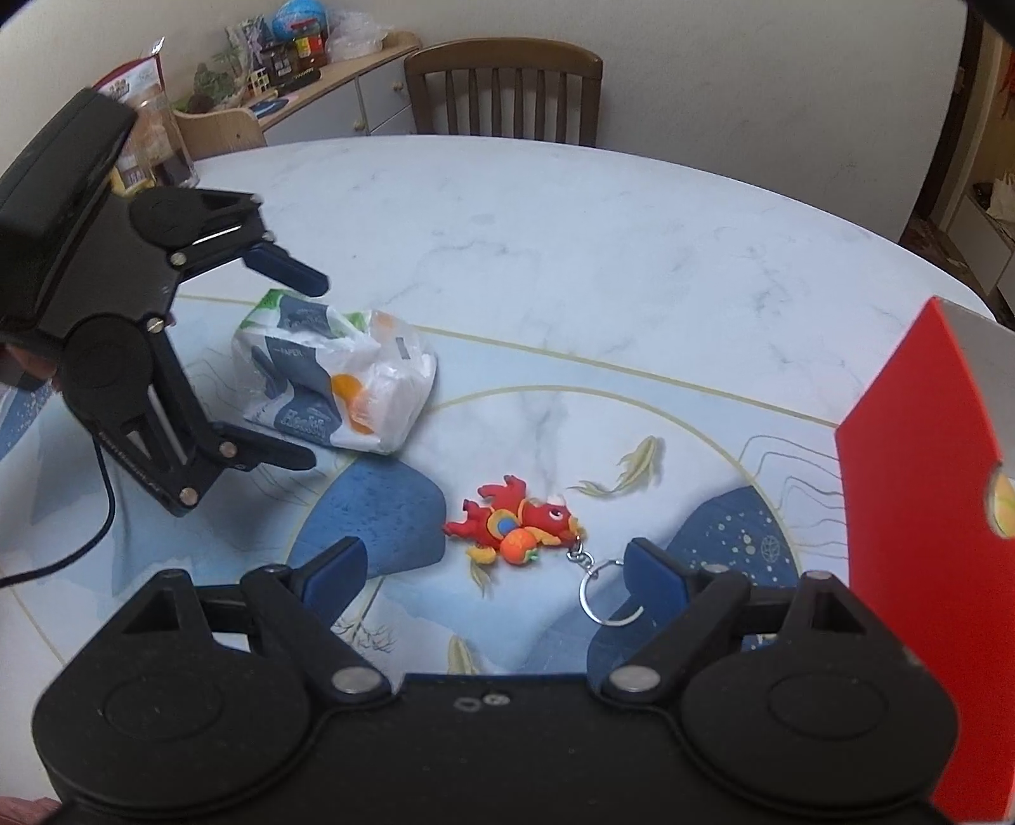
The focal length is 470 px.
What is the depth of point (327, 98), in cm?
64.0
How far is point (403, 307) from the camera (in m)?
0.29
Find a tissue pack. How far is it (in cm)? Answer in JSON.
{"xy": [336, 381], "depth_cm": 20.7}
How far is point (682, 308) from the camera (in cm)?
27.8
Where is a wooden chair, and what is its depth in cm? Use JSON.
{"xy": [501, 89], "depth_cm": 87.3}
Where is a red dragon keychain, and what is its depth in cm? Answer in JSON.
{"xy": [517, 523], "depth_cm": 19.4}
